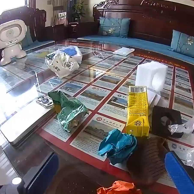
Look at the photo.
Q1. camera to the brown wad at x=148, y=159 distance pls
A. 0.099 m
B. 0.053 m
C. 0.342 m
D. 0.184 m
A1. D. 0.184 m

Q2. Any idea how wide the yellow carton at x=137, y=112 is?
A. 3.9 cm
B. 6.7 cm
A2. A. 3.9 cm

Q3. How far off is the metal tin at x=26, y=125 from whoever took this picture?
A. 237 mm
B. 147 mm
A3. A. 237 mm

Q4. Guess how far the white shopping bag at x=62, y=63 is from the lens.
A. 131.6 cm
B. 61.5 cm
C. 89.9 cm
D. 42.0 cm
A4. D. 42.0 cm

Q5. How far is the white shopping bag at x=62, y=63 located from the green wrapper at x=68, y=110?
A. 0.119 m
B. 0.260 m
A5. B. 0.260 m

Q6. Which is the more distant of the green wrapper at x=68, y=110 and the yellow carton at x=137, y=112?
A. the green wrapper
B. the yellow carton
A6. A. the green wrapper

